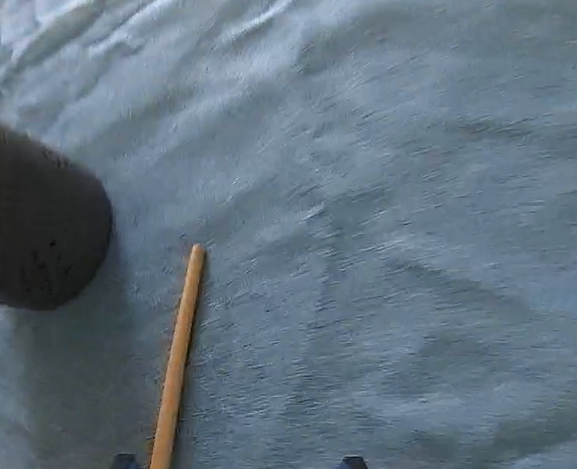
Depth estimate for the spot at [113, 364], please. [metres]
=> ~0.178 metres
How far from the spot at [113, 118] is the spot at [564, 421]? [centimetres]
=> ~23.6 centimetres
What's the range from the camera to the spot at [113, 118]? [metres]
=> ~0.214 metres
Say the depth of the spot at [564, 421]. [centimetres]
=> ~12.9 centimetres
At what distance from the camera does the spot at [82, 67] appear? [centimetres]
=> ~23.2 centimetres
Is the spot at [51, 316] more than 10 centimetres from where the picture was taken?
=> Yes
